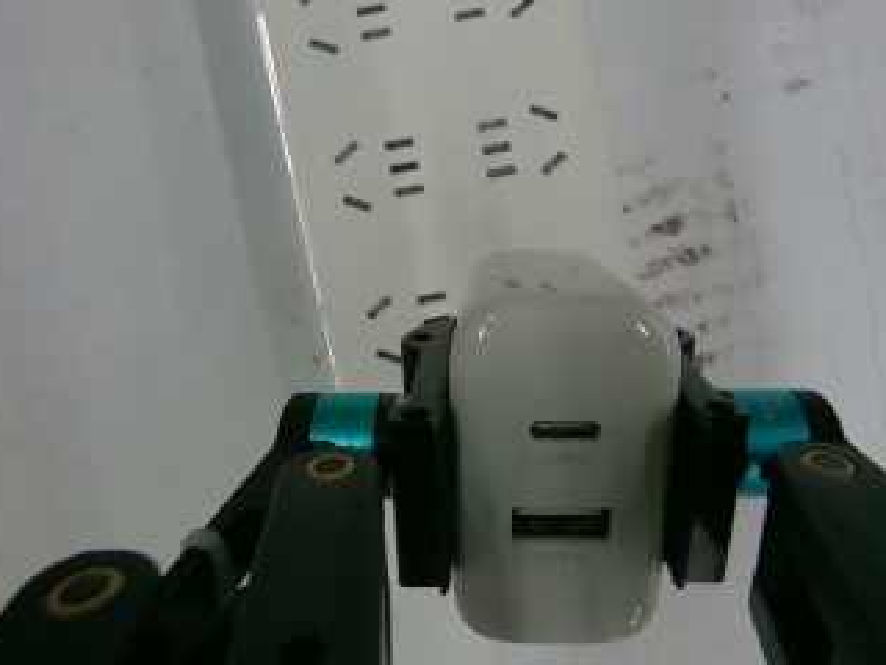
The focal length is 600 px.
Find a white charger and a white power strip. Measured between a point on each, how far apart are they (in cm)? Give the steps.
White charger: pixel (566, 458), depth ≈ 8.3 cm
White power strip: pixel (447, 153), depth ≈ 16.0 cm
Offset across the image ≈ 6.8 cm
Depth offset = 16.0 − 8.3 = 7.7 cm
Total distance = √(offset across the image² + depth offset²) = √(6.8² + 7.7²) = 10.3 cm
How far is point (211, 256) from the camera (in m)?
0.19
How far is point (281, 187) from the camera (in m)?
0.19
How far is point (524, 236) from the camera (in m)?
0.16
